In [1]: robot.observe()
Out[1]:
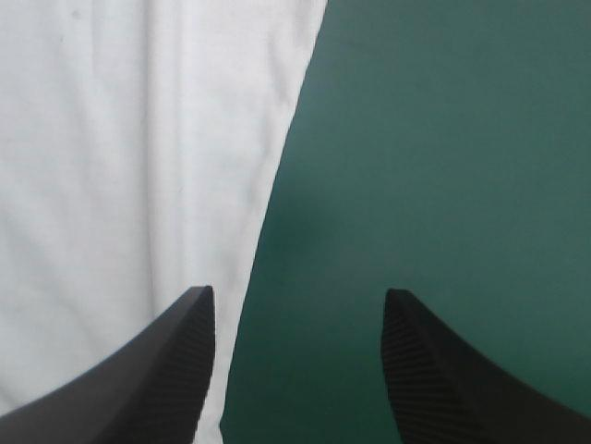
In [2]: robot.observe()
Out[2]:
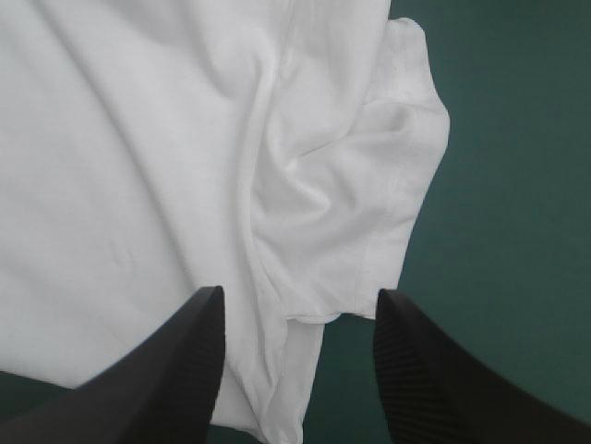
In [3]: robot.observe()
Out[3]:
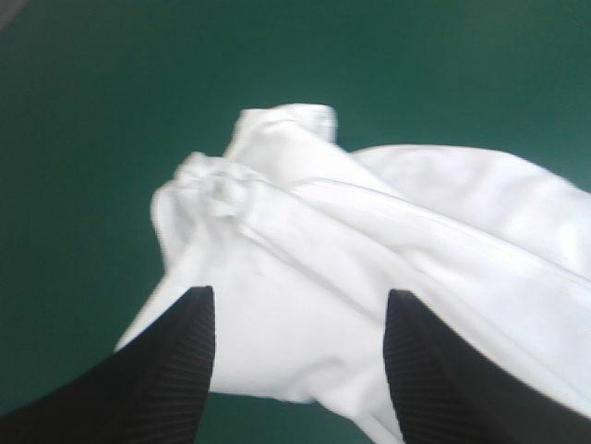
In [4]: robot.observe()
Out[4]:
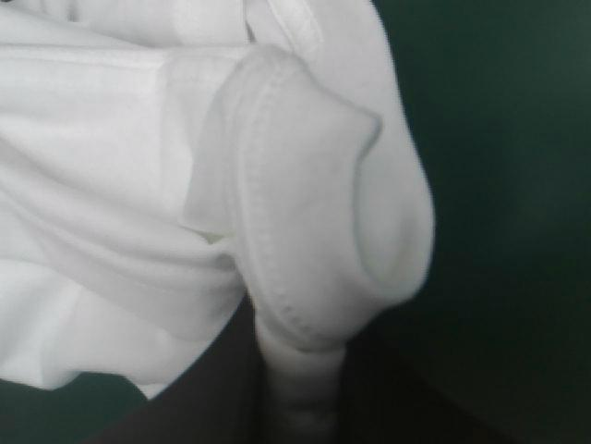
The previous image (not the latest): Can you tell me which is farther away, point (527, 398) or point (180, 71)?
Point (180, 71) lies farther out.
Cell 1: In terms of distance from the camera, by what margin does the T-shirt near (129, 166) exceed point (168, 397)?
Just about 16.1 centimetres.
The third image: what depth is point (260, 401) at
27.1 centimetres.
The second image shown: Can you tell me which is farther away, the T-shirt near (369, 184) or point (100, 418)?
I think the T-shirt near (369, 184).
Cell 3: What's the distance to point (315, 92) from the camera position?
Around 31.1 centimetres.
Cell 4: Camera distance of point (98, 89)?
Close to 12.6 centimetres.
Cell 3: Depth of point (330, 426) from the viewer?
Roughly 25.1 centimetres.
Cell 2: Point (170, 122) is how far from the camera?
Roughly 26.2 centimetres.
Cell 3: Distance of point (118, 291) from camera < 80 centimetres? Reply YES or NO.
YES
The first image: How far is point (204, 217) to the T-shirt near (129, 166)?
4.8 centimetres or so.
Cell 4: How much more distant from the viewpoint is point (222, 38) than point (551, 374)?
by 2.9 centimetres
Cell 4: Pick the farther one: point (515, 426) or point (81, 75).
Point (81, 75) is farther.
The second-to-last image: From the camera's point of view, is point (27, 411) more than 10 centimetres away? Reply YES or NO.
NO
